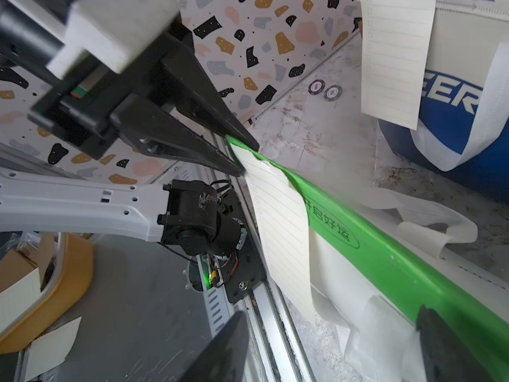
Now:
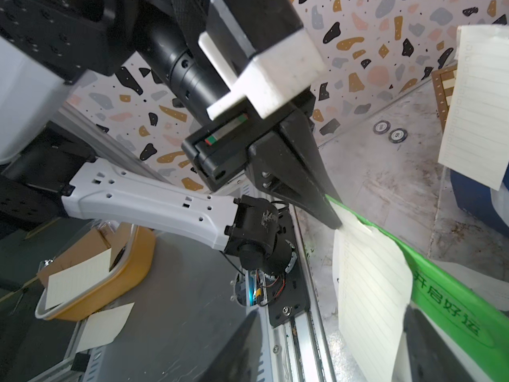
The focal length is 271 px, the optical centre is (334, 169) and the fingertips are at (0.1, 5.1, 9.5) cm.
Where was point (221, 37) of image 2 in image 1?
out of view
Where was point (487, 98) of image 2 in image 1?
[392, 38]
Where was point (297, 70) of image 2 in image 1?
[138, 13]
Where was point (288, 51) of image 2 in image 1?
out of view
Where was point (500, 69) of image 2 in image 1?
[399, 6]
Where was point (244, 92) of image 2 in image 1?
[80, 45]
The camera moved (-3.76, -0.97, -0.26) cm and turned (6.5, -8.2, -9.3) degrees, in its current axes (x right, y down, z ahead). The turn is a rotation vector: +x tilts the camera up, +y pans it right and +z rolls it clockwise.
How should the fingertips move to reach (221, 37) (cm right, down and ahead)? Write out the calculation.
In image 1: out of view, so can't triangulate
Estimated depth ≈ 10.8 cm
Right of the camera ≈ -4.6 cm
Down from the camera ≈ -4.9 cm
Offset = (right, down, depth) − fingertips = (-4.6, -4.9, 10.8) − (0.1, 5.1, 9.5) = (-4.7, -10.0, 1.3) cm
Is that point where the fingertips would close? no
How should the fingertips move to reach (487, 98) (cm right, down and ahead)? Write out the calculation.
In image 1: (392, 38)
Lens distortion: small
With the camera's turn undone = (392, 38) rotated by (-6.5, 8.2, 9.3) degrees = (449, 83)
Disparity in x = 449 − 487 = -38 px
Pixels from centre = 449 − 334 = 115 px
Depth = (focal length × move right − pixels from centre × move ahead) ÷ disparity = (271 × (-3.76) − 115 × (-0.26)) ÷ (-38) = (-1018.96 − (-29.9)) ÷ (-38) = -989.06 ÷ (-38) = 26.0 cm
Right of the camera ≈ 14.6 cm
Down from the camera ≈ -6.4 cm
Offset = (right, down, depth) − fingertips = (14.6, -6.4, 26.0) − (0.1, 5.1, 9.5) = (14.5, -11.5, 16.5) cm
Is that point where the fingertips would close? no
